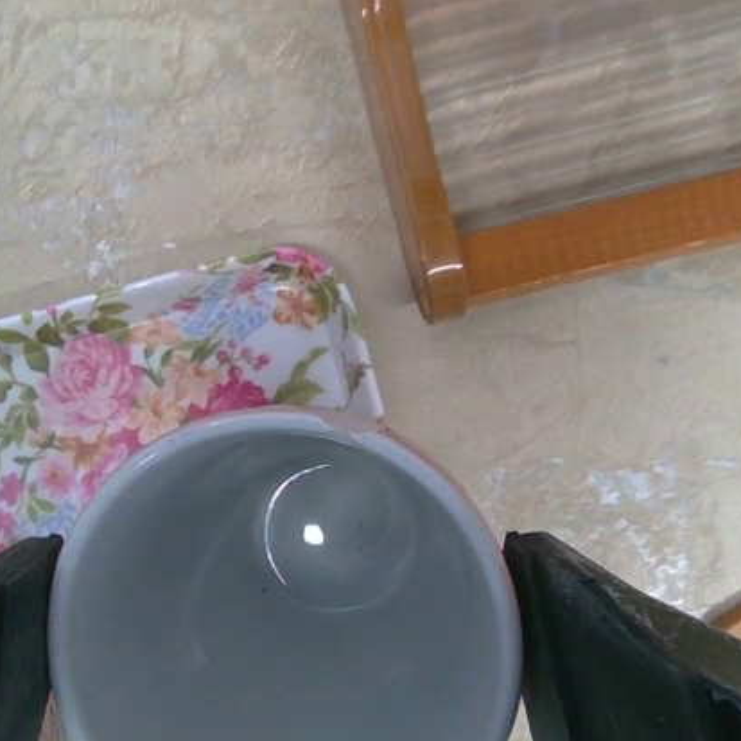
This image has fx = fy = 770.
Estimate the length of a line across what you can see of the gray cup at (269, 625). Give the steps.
Real size ≈ 7.4 cm
Edges: (51, 625), (517, 625)
Size in pixels = 517 - 51 = 466 px
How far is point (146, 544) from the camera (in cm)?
14.0
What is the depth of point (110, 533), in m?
0.13
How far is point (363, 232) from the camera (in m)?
0.25
